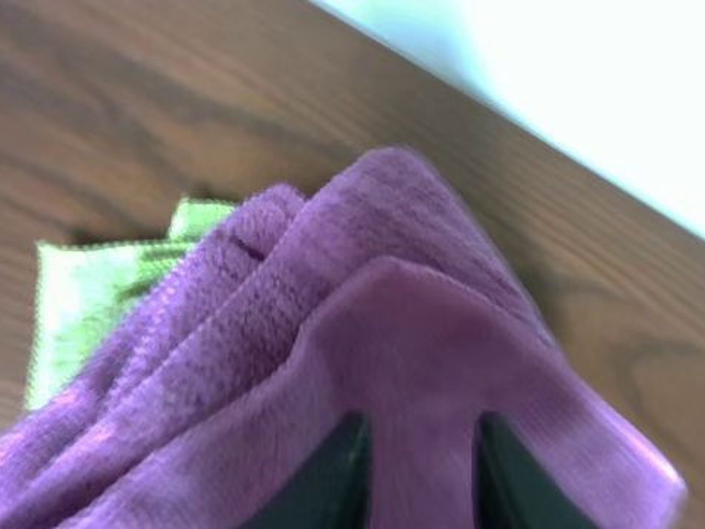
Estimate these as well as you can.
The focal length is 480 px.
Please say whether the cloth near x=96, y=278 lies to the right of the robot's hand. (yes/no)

no

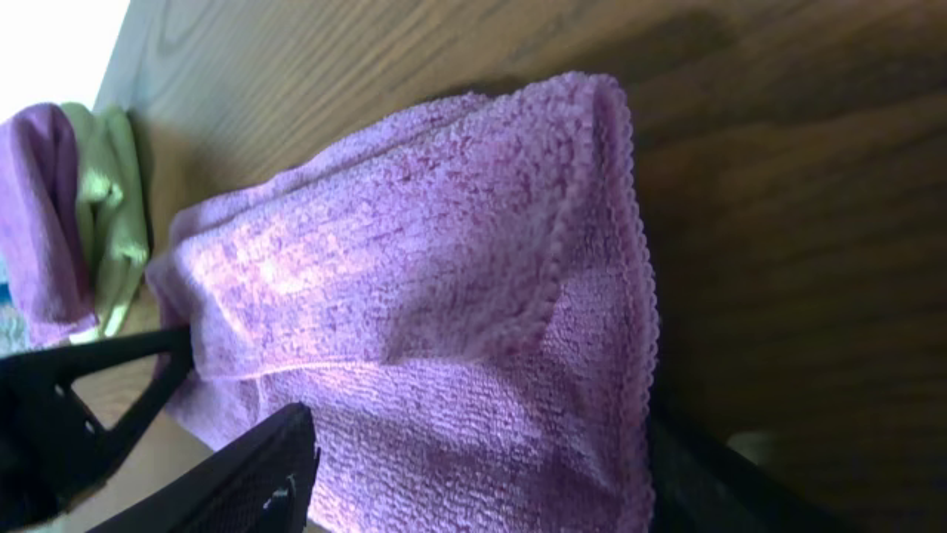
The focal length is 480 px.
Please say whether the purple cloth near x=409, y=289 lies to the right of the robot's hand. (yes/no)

no

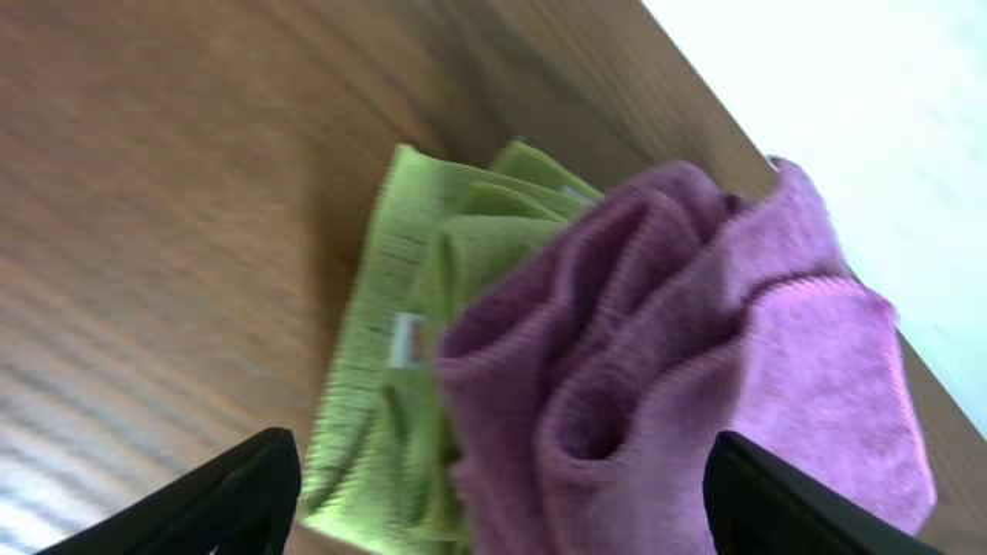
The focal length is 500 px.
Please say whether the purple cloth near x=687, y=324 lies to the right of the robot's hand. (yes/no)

yes

